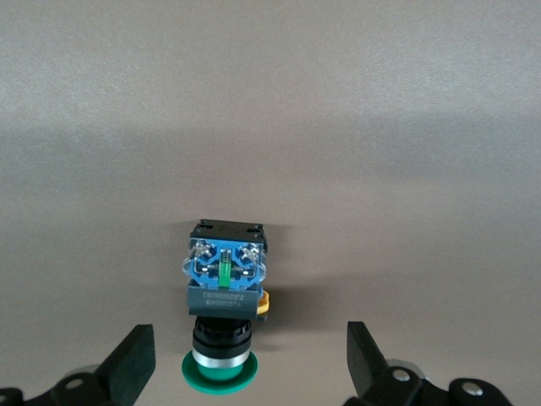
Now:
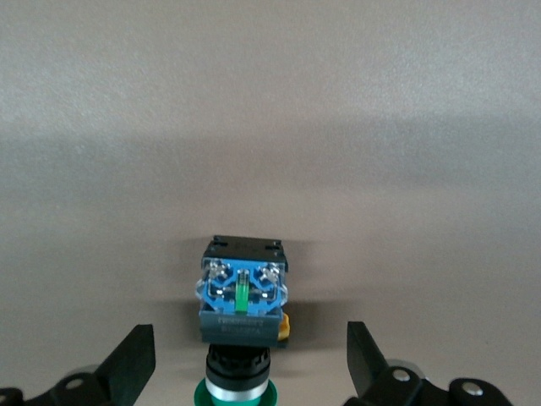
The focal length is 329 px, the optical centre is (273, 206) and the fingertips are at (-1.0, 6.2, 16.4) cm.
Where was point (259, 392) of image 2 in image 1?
[240, 360]
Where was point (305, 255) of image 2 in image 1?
[284, 238]
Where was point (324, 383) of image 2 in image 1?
[302, 357]
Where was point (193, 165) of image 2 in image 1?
[182, 154]
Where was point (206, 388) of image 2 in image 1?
[193, 358]
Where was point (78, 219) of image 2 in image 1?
[75, 203]
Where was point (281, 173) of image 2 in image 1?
[262, 163]
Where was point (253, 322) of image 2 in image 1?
[235, 297]
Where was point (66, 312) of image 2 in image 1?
[64, 290]
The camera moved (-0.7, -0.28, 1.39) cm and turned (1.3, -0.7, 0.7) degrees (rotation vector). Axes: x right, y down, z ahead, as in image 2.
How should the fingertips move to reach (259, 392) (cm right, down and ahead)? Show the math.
Same point in image 1: (240, 360)
Lens distortion: small
Without the rotation = (240, 360) rotated by (-1.3, 0.7, -0.7) degrees = (246, 369)
Disparity in y = 369 - 392 = -23 px
Pixels from centre = 369 - 206 = 163 px
Depth = (focal length * move down - pixels from centre * move ahead) / disparity = (329 * (-0.28) - 163 * 1.39) / (-23) = (-92.12 - 226.57) / (-23) = -318.69 / (-23) = 13.9 cm
Right of the camera = (x - centre x) * depth / focal length = (259 - 273) * 13.9 / 329 = -0.6 cm
Down from the camera = (y - centre y) * depth / focal length = (392 - 206) * 13.9 / 329 = 7.9 cm
From the fingertips = (right, down, depth) - fingertips = (-0.6, 7.9, 13.9) - (-1.0, 6.2, 16.4) = (0.4, 1.7, -2.5) cm
Is that point where the fingertips would close? maybe
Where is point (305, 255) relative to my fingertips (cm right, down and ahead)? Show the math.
Same point in image 1: (284, 238)
Lens distortion: small
Without the rotation = (284, 238) rotated by (-1.3, 0.7, -0.7) degrees = (288, 245)
Disparity in x = 288 - 305 = -17 px
Pixels from centre = 288 - 273 = 15 px
Depth = (focal length * move right - pixels from centre * move ahead) / disparity = (329 * (-0.7) - 15 * 1.39) / (-17) = (-230.3 - 20.85) / (-17) = -251.15 / (-17) = 14.8 cm
Right of the camera = (x - centre x) * depth / focal length = (305 - 273) * 14.8 / 329 = 1.4 cm
Down from the camera = (y - centre y) * depth / focal length = (255 - 206) * 14.8 / 329 = 2.2 cm
From the fingertips = (right, down, depth) - fingertips = (1.4, 2.2, 14.8) - (-1.0, 6.2, 16.4) = (2.4, -4.0, -1.6) cm
Is that point where the fingertips would close? no
